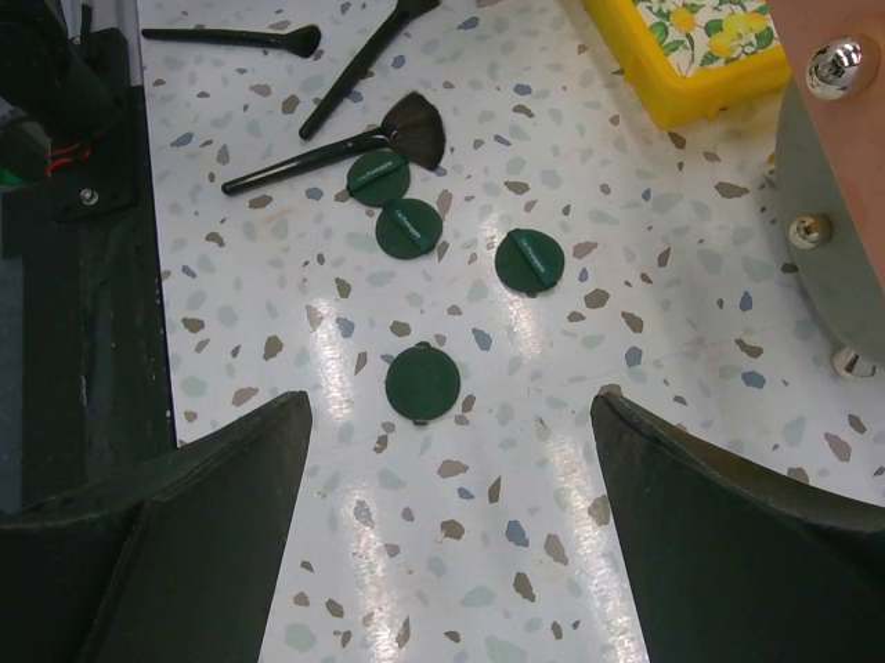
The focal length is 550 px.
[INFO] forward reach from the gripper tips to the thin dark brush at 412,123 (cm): 34
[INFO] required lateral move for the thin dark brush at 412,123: left
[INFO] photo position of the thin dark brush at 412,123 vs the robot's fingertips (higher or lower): higher
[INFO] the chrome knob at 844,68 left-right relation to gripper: right
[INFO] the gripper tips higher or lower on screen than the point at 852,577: higher
